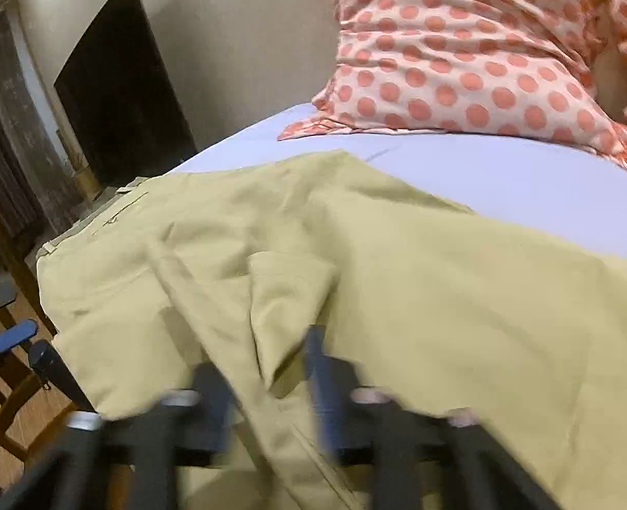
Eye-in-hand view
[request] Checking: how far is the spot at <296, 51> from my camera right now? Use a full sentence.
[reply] The spot at <296, 51> is at a depth of 59.9 cm.
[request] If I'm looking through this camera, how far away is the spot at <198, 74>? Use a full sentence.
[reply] From the lens, the spot at <198, 74> is about 78.1 cm away.
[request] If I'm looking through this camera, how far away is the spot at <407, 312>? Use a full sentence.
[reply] From the viewpoint of this photo, the spot at <407, 312> is 14.0 cm away.
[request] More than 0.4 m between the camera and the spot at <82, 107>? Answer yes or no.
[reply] Yes.
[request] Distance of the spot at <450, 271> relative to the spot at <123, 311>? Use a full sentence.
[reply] The 3D distance between the spot at <123, 311> and the spot at <450, 271> comes to 18.8 cm.
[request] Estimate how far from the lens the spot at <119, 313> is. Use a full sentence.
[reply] Looking through the camera, the spot at <119, 313> is about 16.3 cm away.
